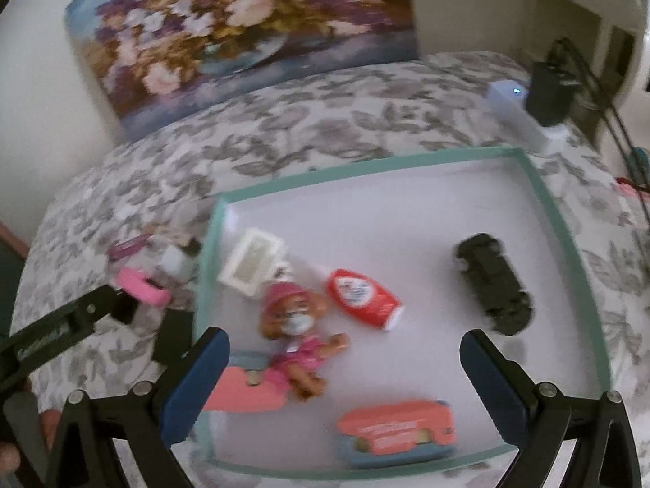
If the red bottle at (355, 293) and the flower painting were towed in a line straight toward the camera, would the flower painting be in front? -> no
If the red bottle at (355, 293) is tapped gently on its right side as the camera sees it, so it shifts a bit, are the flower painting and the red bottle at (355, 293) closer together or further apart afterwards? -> closer together
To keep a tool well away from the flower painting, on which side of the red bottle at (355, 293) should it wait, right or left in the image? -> right
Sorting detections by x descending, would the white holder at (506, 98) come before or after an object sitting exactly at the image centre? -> before
